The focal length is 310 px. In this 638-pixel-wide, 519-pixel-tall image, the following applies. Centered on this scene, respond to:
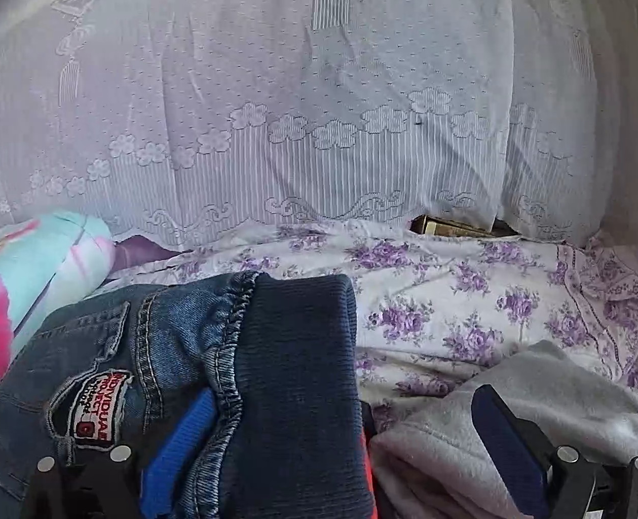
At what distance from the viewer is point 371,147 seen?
1.166ft

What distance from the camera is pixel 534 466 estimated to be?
0.170 feet

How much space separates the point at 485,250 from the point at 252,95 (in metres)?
0.360

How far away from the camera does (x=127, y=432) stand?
0.087m

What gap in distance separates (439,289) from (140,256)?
1.510 feet

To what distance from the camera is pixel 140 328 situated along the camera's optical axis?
11.9cm

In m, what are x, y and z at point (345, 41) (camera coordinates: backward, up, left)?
(-0.326, 0.279, -0.026)

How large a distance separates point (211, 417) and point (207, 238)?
383 millimetres

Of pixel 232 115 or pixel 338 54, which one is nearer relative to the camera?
pixel 338 54

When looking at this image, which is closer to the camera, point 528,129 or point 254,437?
point 254,437

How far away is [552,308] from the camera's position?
0.321 meters

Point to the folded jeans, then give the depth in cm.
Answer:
[264, 402], 8.9 cm

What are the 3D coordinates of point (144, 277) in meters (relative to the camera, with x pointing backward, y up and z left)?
(-0.415, -0.018, 0.261)

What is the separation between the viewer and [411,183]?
36.3cm

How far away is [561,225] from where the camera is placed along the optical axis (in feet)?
1.214

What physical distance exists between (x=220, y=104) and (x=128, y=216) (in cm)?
23.7

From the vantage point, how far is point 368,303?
317 millimetres

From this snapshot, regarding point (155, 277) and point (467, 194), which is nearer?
point (467, 194)
